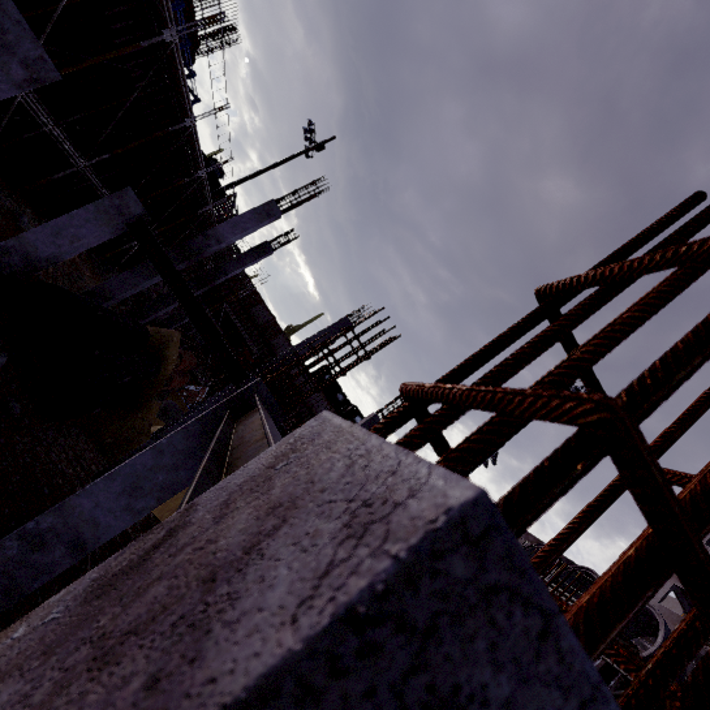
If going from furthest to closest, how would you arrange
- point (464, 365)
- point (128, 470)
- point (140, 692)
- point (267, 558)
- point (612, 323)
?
point (128, 470), point (464, 365), point (612, 323), point (267, 558), point (140, 692)

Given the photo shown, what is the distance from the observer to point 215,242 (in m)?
14.7

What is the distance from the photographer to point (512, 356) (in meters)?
0.71

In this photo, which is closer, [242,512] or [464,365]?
[242,512]

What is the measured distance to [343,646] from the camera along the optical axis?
25 cm

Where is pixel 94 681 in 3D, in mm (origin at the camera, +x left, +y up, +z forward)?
(211, -266, 358)

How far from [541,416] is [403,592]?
0.83 ft

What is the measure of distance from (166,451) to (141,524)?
42.3 m

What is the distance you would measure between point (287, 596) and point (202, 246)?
1566 cm

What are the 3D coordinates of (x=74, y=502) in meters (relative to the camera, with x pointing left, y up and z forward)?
(2.95, -1.55, 4.62)

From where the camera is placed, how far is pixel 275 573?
343mm

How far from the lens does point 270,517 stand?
0.47 meters

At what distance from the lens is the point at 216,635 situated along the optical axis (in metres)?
0.31

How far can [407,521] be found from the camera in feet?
0.97

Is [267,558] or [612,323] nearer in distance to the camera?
[267,558]

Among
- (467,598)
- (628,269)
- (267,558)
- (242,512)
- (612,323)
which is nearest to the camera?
(467,598)

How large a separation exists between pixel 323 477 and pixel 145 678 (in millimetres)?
226

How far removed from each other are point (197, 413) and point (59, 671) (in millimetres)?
9820

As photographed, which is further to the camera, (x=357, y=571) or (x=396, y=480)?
(x=396, y=480)

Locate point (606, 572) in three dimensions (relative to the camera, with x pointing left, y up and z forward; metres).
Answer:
(-0.46, -0.40, 0.75)

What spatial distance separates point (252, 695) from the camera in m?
0.24

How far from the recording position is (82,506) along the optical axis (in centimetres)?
463

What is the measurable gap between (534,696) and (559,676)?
0.07 feet
